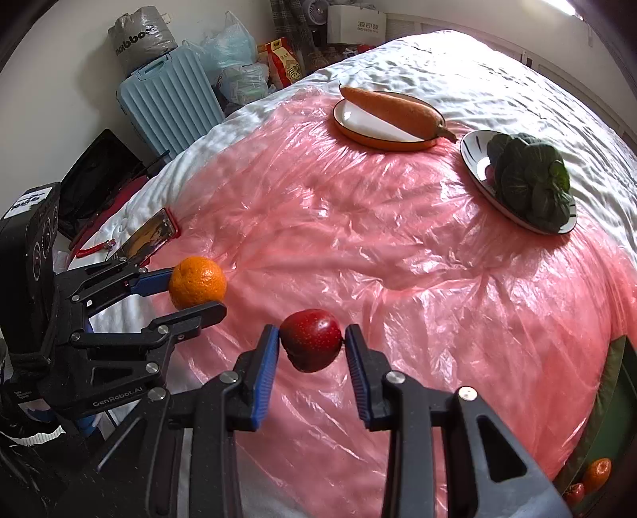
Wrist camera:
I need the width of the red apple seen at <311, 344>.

My estimate is 29 millimetres.

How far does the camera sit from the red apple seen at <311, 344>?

Roughly 108 millimetres from the viewpoint.

